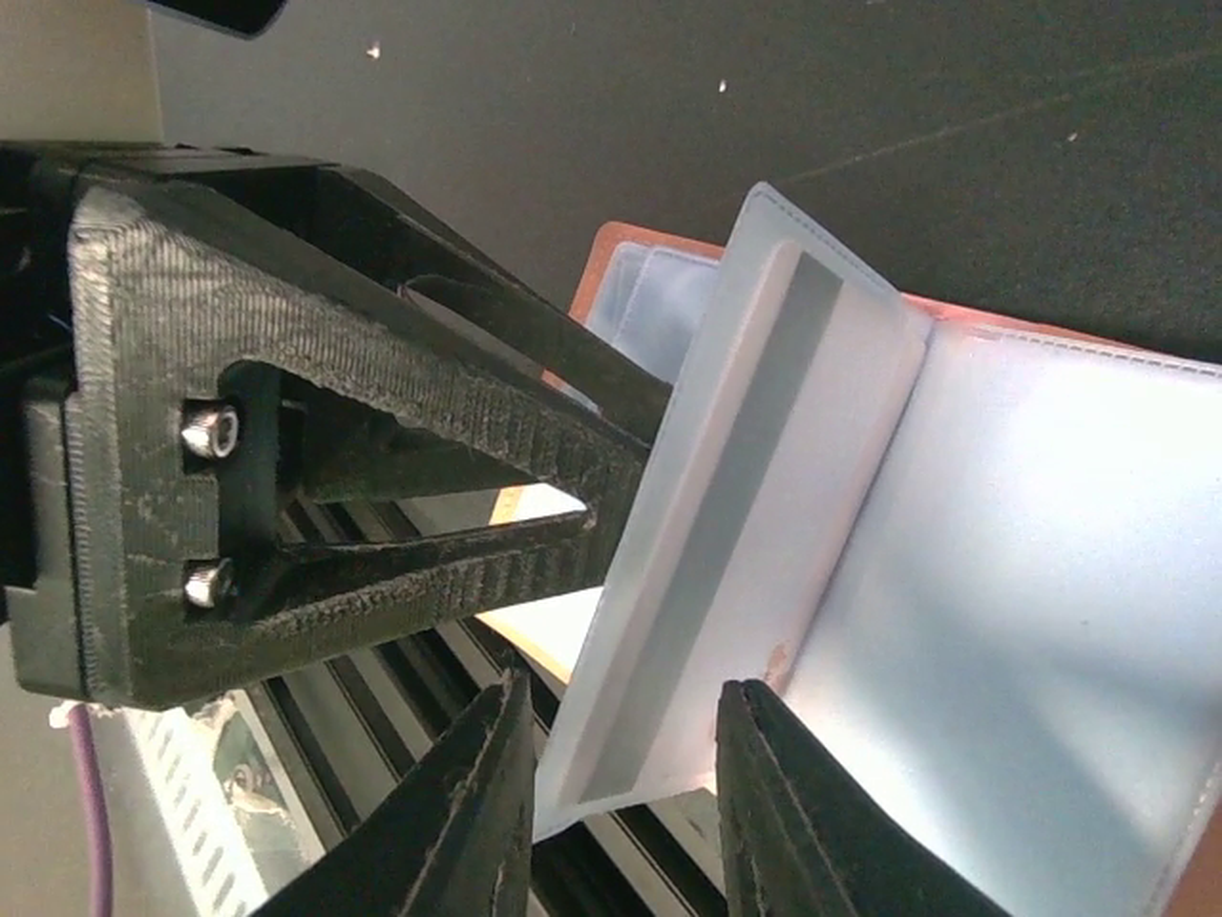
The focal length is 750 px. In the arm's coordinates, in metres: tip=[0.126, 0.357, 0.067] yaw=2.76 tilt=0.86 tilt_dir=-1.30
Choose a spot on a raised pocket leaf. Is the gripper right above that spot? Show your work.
Raised pocket leaf: at (745, 478)
Where the gripper would land: (699, 705)
Offset right in the picture ≈ 0.011 m
Offset up in the picture ≈ 0.032 m
Picture right, in the arm's axes = (cos(yaw), sin(yaw)) = (cos(2.76), sin(2.76)) = (-0.928, 0.372)
Picture up, in the arm's axes = (-sin(yaw), cos(yaw)) = (-0.372, -0.928)
Move = offset right × picture right + offset up × picture up = 0.011 × (-0.928, 0.372) + 0.032 × (-0.372, -0.928) = (-0.022, -0.026) m
New position = tip + move = (0.126, 0.357) + (-0.022, -0.026) = (0.104, 0.331) m
Distance to move = √((-0.022)² + (-0.026)²) = 0.034 m
Lined up (within 0.02 m)? 0.034 ≥ 0.02, so no
